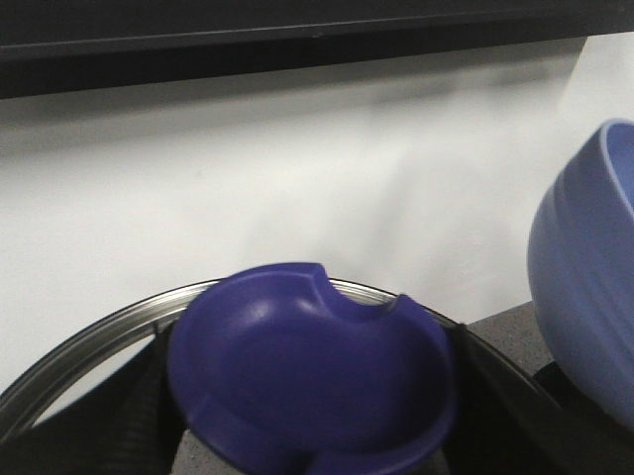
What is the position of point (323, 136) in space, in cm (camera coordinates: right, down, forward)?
(0.4, -6.2, 37.0)

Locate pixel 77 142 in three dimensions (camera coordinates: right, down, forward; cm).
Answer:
(-14.4, -4.6, 29.6)

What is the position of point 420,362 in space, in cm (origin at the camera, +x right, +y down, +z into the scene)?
(2.2, 3.1, 10.5)

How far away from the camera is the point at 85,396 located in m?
0.078

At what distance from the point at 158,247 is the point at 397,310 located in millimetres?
266

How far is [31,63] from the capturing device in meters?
0.214

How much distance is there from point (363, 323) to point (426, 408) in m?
0.026

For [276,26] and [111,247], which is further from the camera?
[111,247]

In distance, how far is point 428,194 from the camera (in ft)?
1.440

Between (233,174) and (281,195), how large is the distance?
4.3 cm

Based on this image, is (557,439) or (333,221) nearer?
(557,439)

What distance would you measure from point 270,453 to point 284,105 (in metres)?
0.291

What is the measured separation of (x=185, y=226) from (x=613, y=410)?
0.914 ft

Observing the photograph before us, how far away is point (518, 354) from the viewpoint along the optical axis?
49.2cm

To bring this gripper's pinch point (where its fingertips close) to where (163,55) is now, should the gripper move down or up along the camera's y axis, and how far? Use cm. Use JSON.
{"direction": "up", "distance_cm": 11.1}

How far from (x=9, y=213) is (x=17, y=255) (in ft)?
0.095

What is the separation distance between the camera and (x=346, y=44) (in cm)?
27.4

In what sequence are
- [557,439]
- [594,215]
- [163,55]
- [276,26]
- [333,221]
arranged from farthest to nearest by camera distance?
[333,221] > [276,26] > [163,55] > [594,215] > [557,439]

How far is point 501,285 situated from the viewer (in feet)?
1.763

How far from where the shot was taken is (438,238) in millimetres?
466

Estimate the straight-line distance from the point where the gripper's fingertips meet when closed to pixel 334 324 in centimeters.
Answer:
0.9

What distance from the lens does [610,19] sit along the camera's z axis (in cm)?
35.9

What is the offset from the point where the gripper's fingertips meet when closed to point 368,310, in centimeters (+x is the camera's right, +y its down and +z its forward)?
(1.3, -1.0, 0.4)

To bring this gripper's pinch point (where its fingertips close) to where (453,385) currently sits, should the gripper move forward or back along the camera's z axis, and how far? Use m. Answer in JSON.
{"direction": "back", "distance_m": 0.017}

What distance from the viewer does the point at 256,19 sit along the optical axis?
10.04 inches

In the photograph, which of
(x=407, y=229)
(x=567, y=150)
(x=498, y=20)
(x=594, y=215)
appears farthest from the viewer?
(x=567, y=150)

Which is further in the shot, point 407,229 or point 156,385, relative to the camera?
point 407,229
